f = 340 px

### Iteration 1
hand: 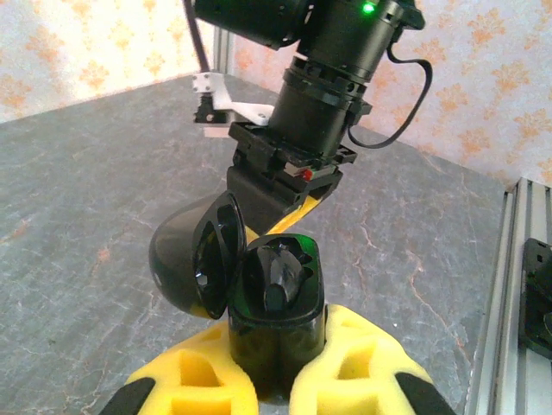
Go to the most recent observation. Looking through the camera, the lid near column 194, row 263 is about 62 millimeters away.

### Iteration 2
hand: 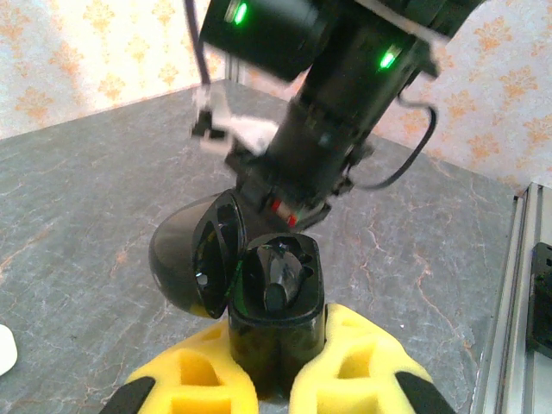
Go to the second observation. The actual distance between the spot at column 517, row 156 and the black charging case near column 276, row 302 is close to 740 millimeters.

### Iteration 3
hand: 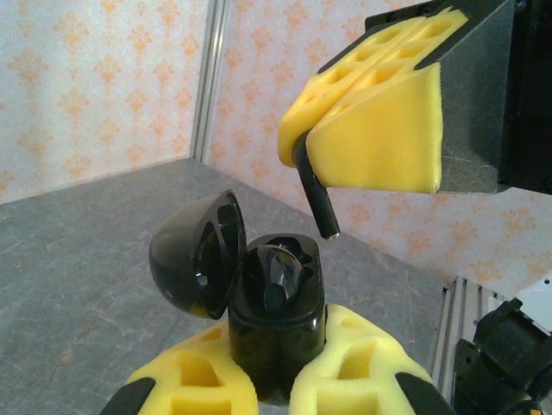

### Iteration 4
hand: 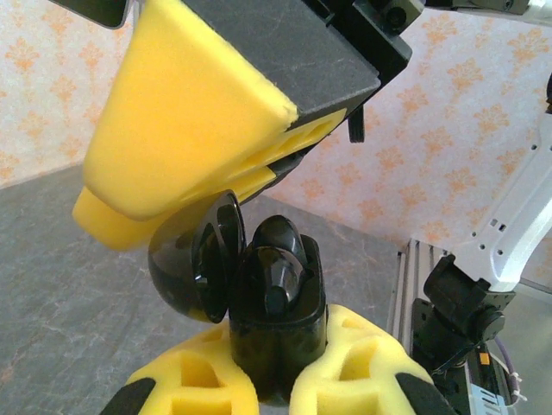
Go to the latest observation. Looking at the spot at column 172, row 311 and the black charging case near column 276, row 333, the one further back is the spot at column 172, row 311.
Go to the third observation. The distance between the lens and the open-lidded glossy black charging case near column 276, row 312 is 65 millimeters.
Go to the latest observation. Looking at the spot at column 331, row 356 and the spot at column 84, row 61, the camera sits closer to the spot at column 331, row 356.
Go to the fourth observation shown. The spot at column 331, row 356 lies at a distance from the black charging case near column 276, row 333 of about 14 millimeters.
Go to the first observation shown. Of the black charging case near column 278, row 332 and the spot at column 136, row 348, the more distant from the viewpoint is the spot at column 136, row 348.
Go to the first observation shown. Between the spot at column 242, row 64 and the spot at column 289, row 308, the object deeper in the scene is the spot at column 242, row 64.
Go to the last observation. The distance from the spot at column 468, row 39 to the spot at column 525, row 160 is 344 millimeters.
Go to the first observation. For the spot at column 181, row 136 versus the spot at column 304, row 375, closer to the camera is the spot at column 304, row 375.
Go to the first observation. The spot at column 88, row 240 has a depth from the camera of 367 millimeters.
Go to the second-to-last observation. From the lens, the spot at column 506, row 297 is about 684 millimeters away.
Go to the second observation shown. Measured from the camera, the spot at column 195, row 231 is 68 millimeters away.
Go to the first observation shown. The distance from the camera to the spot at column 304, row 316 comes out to 64 millimeters.
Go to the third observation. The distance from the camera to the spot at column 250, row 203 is 794 millimeters.
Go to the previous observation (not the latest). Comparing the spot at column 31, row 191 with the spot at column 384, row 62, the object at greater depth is the spot at column 31, row 191.
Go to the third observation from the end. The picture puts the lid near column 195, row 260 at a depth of 63 millimeters.
